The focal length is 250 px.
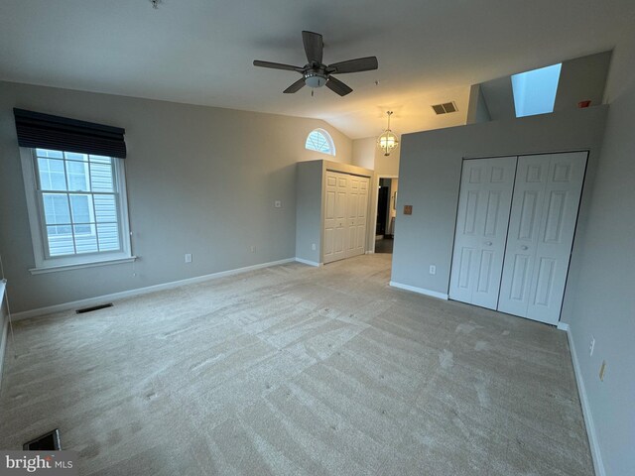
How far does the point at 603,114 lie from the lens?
2668 mm

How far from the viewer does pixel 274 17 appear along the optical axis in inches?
84.1

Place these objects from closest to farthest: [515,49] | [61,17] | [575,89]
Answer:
[61,17]
[515,49]
[575,89]

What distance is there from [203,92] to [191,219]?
74.9 inches

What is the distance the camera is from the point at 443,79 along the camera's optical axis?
3.56 m

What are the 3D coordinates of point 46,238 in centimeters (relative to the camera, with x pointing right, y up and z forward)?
(-326, -1, 304)

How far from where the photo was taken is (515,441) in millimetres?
1567

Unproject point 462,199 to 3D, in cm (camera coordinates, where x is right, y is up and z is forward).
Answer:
(207, 54, 360)

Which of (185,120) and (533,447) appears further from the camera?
(185,120)

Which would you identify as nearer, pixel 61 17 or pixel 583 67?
pixel 61 17

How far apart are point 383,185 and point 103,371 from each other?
8.37 meters

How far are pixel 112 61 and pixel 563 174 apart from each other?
16.4 ft

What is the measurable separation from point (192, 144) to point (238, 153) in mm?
808

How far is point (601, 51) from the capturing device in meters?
2.94

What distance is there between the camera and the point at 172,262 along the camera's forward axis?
404cm

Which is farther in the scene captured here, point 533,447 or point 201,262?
point 201,262

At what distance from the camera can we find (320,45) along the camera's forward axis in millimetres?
2143

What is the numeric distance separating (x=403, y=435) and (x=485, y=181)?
126 inches

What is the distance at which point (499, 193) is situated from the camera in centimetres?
332

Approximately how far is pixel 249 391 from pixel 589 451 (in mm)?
2190

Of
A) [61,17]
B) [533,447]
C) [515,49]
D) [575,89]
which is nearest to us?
[533,447]

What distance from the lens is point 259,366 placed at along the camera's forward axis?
86.7 inches

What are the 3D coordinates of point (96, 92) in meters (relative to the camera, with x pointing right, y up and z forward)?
(-2.73, 1.80, 3.13)
